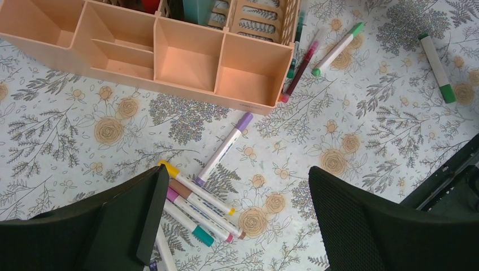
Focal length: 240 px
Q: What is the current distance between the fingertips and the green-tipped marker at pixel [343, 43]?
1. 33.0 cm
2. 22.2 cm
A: 1. 33.0 cm
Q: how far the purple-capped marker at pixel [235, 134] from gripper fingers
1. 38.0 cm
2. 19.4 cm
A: 2. 19.4 cm
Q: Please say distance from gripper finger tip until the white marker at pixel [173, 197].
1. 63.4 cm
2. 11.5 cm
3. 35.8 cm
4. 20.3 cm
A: 4. 20.3 cm
